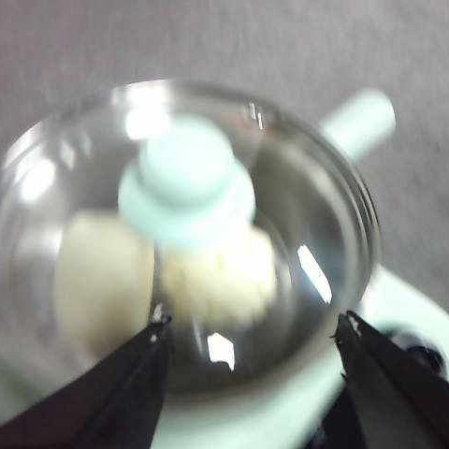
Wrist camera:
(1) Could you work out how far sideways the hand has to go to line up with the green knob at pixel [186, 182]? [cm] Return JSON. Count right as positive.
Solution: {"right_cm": -2.4}
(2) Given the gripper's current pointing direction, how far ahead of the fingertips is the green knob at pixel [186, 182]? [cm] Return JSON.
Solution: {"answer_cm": 2.8}
